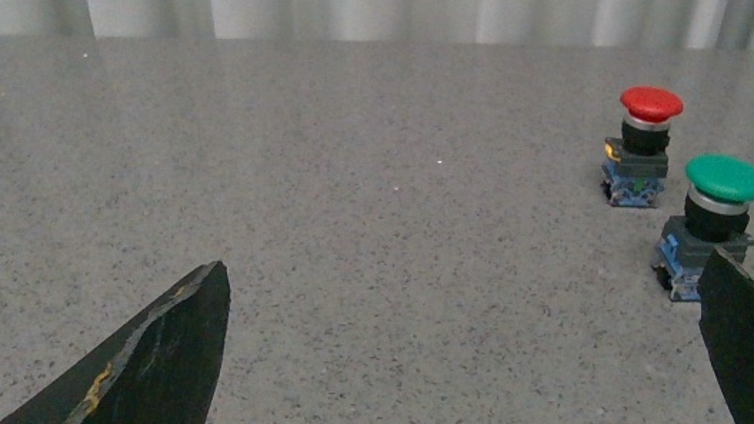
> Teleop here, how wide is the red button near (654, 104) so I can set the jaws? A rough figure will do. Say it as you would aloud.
Four centimetres.
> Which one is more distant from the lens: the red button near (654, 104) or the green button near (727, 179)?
The red button.
